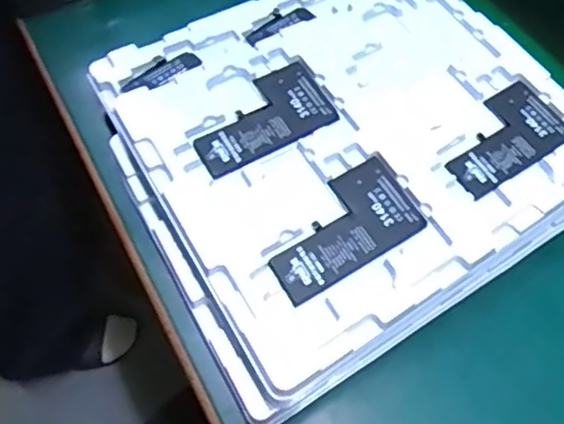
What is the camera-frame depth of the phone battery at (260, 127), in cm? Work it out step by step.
Edge pixels: (194, 149), (320, 89)
Physical span parallel to the image plane: about 9.4 cm
Span in the image = sqrt((320 - 194)^2 + (149 - 89)^2) = 140 px
Focal length: about 600 px
Distance from the camera = focal length * physical span / span in the image = 600 * 9.4 / 140 = 40.3 cm
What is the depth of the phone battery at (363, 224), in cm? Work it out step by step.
Edge pixels: (271, 270), (403, 189)
Physical span parallel to the image plane: about 9.4 cm
Span in the image = sqrt((403 - 271)^2 + (270 - 189)^2) = 155 px
Distance from the camera = focal length * physical span / span in the image = 600 * 9.4 / 155 = 36.4 cm
